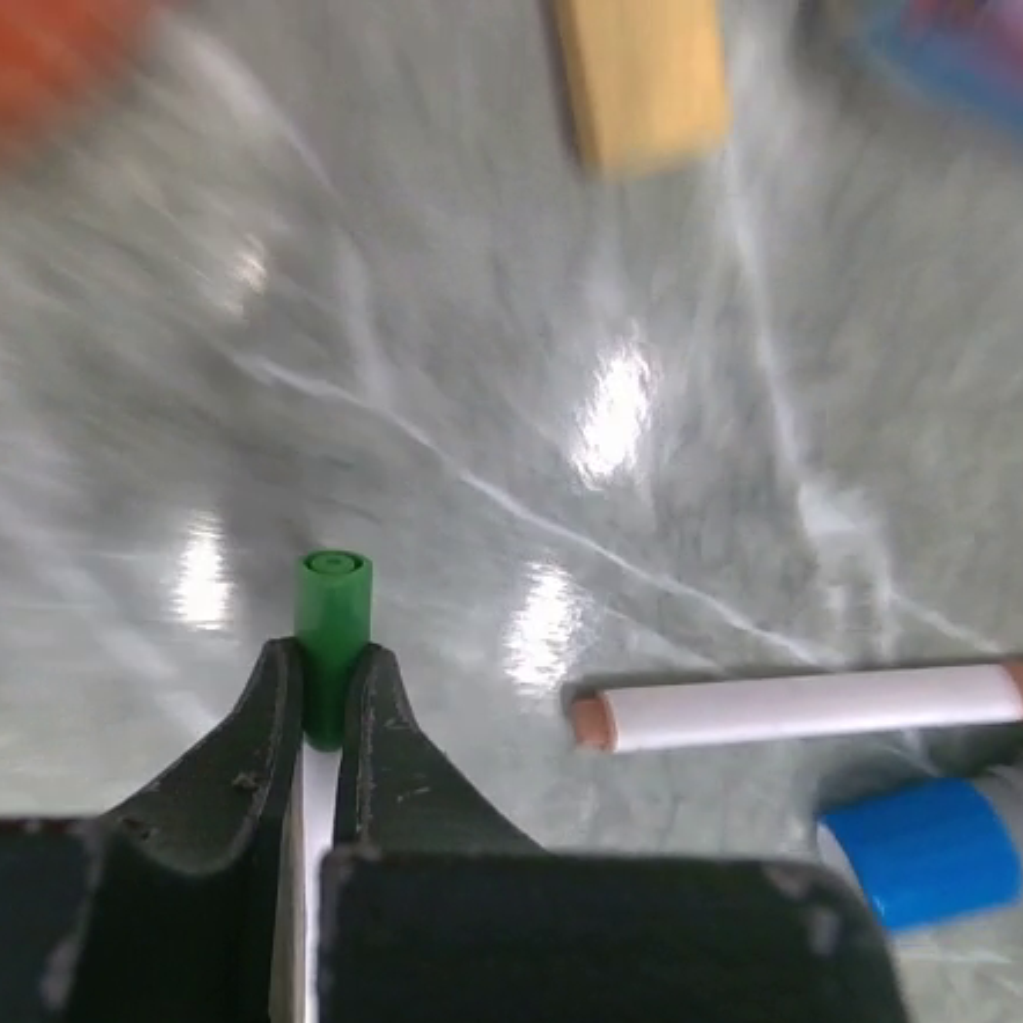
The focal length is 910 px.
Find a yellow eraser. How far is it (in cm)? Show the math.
Position in the image: (646, 68)
Edge pixels: (571, 89), (722, 70)
Span in pixels = sqrt((722 - 571)^2 + (89 - 70)^2) = 152 px
Actual span ≈ 2.3 cm
Depth = focal length * actual span / span in pixels = 910 * 2.3 / 152 = 13.8 cm
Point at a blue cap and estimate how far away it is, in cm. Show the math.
Position in the image: (929, 855)
Edge pixels: (853, 871), (1008, 833)
Span in pixels = sqrt((1008 - 853)^2 + (871 - 833)^2) = 160 px
Actual span ≈ 3.2 cm
Depth = focal length * actual span / span in pixels = 910 * 3.2 / 160 = 18.2 cm
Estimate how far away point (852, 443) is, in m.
0.177
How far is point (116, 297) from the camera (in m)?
0.161
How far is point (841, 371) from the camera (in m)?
0.172
